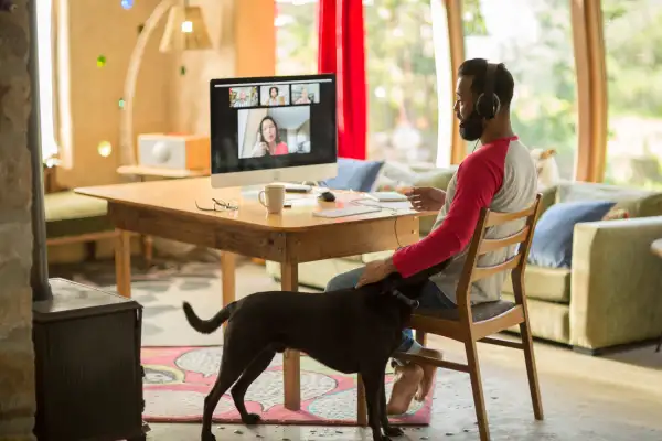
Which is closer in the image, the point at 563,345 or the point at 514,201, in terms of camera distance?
the point at 514,201

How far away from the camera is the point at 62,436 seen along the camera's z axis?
360 centimetres

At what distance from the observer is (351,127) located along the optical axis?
7.44m

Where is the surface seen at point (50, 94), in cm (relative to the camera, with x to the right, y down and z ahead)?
(-189, -85, 753)

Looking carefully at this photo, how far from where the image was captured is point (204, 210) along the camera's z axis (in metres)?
4.49

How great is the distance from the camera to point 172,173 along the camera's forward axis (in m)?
7.12

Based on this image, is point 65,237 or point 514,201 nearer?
point 514,201

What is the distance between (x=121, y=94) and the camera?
770 centimetres

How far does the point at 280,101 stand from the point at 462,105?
1.16 meters

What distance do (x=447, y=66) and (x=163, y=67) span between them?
2.01 m

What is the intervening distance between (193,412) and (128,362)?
2.08 ft

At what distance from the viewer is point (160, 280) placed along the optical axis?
6816mm

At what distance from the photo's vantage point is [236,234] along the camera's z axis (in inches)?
172

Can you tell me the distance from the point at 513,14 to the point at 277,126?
269 cm

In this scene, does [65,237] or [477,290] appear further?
[65,237]

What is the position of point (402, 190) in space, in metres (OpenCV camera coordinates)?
(0.34, -0.15, 5.42)

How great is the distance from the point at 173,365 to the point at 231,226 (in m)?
0.89

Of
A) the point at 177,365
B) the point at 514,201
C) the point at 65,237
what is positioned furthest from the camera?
the point at 65,237

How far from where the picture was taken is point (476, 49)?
289 inches

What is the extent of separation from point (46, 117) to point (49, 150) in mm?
235

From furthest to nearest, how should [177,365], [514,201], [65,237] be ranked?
[65,237], [177,365], [514,201]

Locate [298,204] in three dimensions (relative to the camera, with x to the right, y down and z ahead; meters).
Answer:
(-0.14, -0.07, 4.66)

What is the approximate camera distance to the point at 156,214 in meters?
4.79
